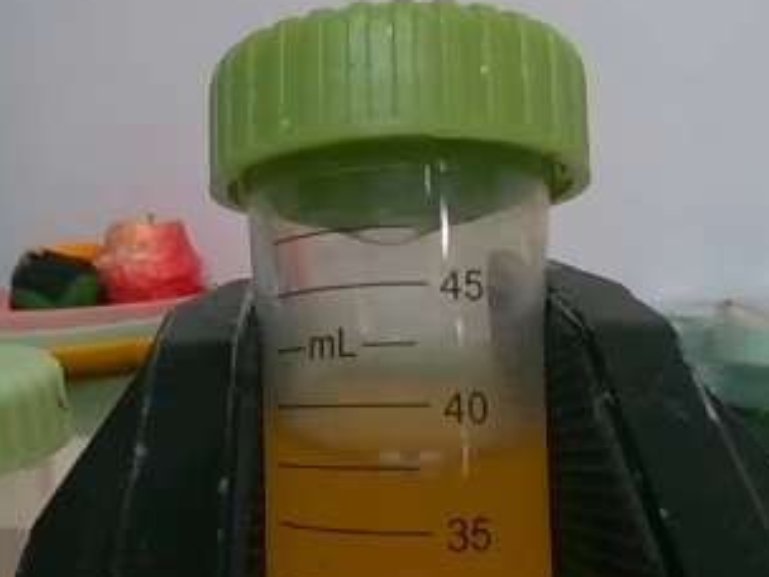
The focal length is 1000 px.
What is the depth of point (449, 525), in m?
0.080
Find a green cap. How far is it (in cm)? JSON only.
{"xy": [375, 69], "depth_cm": 7.5}
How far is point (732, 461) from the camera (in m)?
0.065
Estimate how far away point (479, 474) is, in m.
0.080
